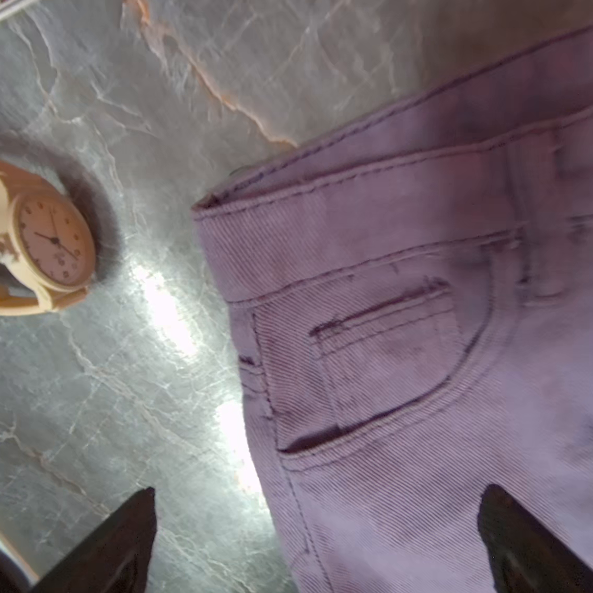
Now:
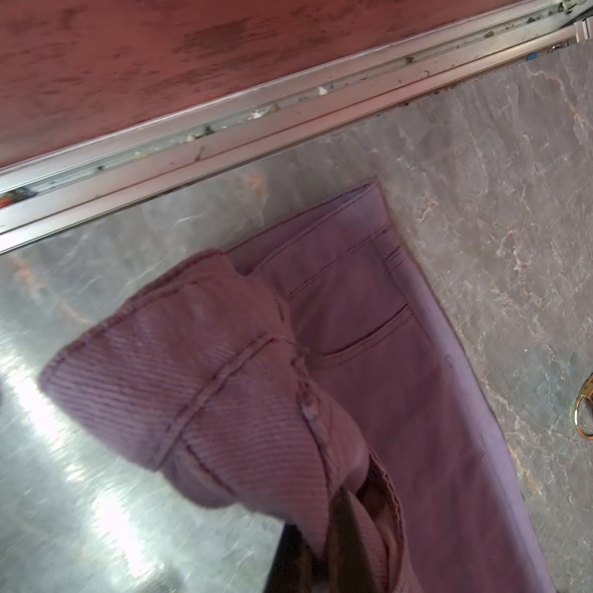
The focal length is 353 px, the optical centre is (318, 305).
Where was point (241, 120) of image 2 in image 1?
out of view
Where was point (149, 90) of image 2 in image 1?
out of view
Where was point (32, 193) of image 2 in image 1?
out of view
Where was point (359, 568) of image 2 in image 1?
on the gripper
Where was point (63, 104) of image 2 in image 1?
out of view
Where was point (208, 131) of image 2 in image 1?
out of view
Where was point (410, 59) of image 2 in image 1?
out of view
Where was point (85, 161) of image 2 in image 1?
out of view
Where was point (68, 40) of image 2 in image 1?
out of view
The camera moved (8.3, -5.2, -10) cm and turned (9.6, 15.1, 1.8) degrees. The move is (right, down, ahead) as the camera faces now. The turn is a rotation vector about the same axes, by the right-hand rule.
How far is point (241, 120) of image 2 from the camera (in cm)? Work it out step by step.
Same point in image 1: out of view, so can't triangulate
Depth: about 28.5 cm
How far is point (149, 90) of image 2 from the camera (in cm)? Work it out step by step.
Same point in image 1: out of view, so can't triangulate
Depth: about 22.2 cm
